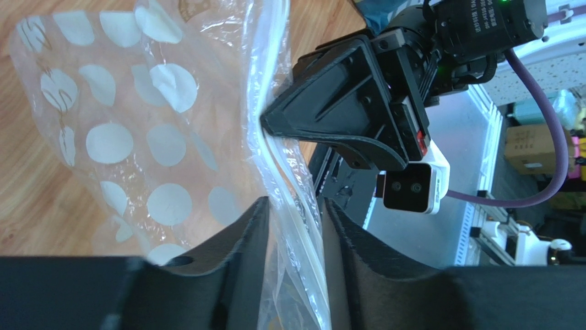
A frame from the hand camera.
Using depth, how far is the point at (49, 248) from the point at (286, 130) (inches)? They're about 11.0 in apart.
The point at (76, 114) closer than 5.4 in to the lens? nope
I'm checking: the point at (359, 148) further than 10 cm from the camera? yep
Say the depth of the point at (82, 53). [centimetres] 29.8 cm or so.
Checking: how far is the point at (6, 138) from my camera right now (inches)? The depth is 10.6 in.
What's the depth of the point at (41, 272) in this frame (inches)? Estimated at 1.3 in.
